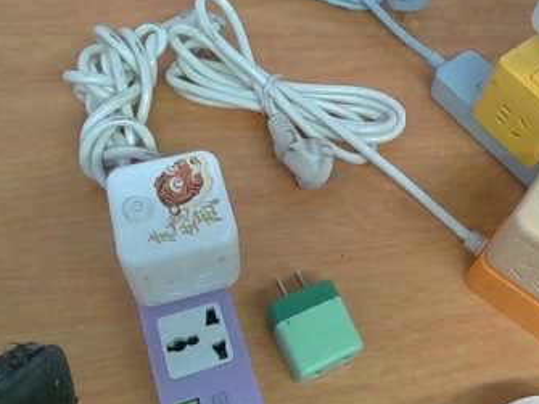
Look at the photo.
Prompt: How far do I shift left or right to line up with the small green plug @ x=316, y=333? A rough figure will do. Answer in a sentence.
Response: The left/right displacement of the small green plug @ x=316, y=333 relative to the tool tip is 2 cm to the left.

Prompt: the depth at the white socket block @ x=172, y=221? A rough figure will do. Answer in a sentence.
Response: Seen from the camera, the white socket block @ x=172, y=221 lies at a depth of 30 cm.

Prompt: Based on this wrist cam shot, is the white socket block @ x=172, y=221 left of where the TCP is now? Reply YES or NO.
Response: YES.

Prompt: The small green plug @ x=316, y=333 — how far ahead of the fingertips along the approach axis? A rough figure will do. Answer in a sentence.
Response: The forward offset of the small green plug @ x=316, y=333 from the gripper's fingertips along the gripper's axis is 20 cm.

